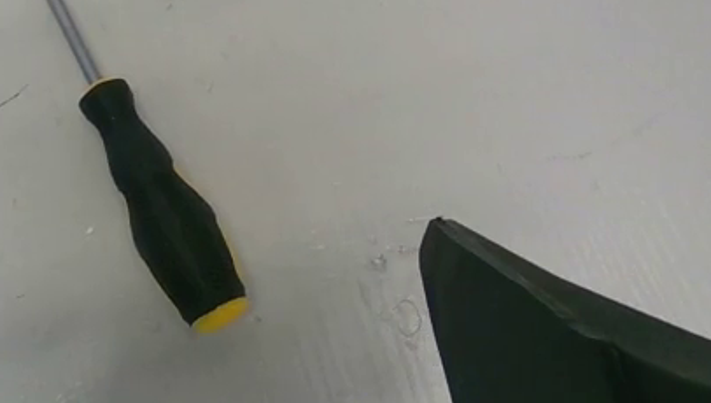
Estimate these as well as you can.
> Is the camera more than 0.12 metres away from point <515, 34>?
yes
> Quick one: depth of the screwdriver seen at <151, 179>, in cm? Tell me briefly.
The screwdriver seen at <151, 179> lies at roughly 22.5 centimetres from the camera.
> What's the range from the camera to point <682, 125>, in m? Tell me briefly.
From the lens, point <682, 125> is about 0.252 metres away.
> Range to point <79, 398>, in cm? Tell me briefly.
From the viewpoint of this photo, point <79, 398> is 21.7 centimetres away.
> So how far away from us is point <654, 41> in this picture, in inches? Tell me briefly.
Point <654, 41> sits 10.2 inches from the camera.
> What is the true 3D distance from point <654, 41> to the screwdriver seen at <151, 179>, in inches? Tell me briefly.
Point <654, 41> and the screwdriver seen at <151, 179> are 6.5 inches apart.
